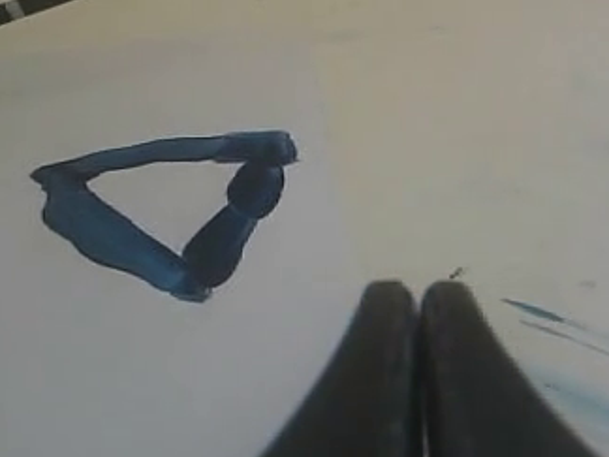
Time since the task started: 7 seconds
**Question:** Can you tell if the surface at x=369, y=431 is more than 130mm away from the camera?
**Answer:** nope

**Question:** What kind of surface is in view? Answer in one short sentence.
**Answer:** It is a flat, pale surface with a white sheet on it and a few dark marks on the right.

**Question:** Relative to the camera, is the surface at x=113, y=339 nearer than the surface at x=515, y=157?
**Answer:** yep

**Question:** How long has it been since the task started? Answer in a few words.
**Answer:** 7 seconds

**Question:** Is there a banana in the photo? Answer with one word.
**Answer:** No

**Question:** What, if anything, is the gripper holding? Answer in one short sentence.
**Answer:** The gripper does not appear to be holding anything.

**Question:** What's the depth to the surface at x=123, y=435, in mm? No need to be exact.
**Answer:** about 316mm

